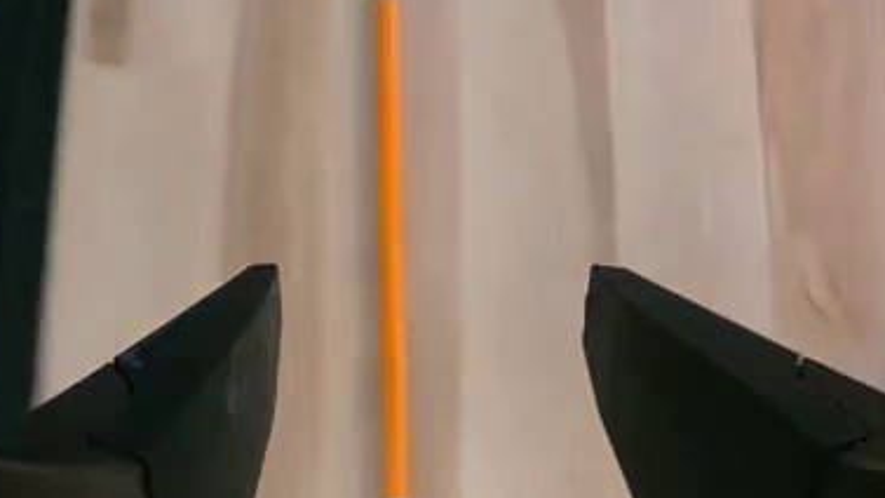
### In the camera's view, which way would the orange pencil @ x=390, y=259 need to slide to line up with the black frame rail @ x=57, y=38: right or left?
Left.

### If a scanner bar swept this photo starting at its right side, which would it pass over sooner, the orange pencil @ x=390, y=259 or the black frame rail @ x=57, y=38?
The orange pencil.

